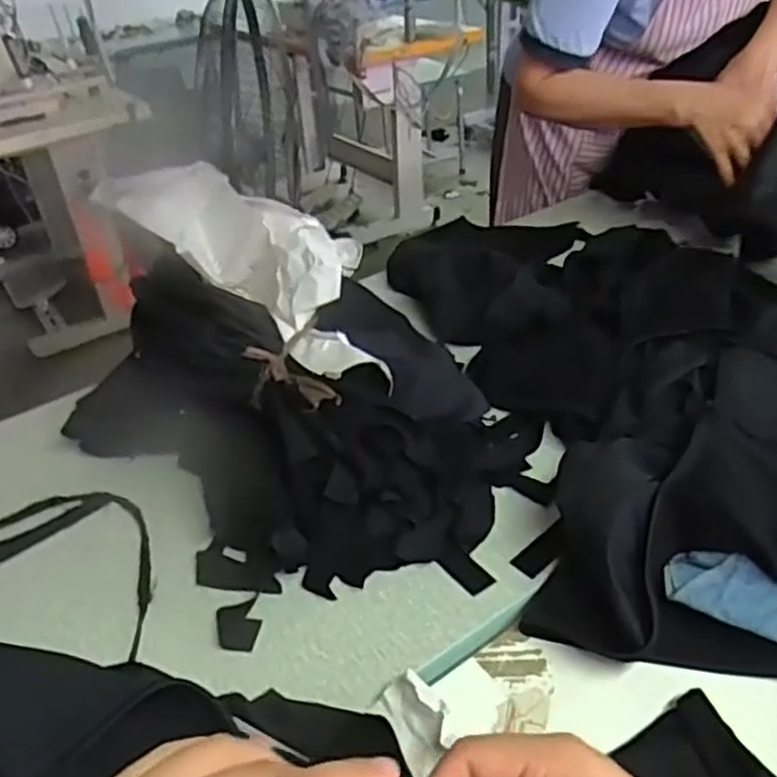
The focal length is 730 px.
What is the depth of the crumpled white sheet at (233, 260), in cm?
74.7
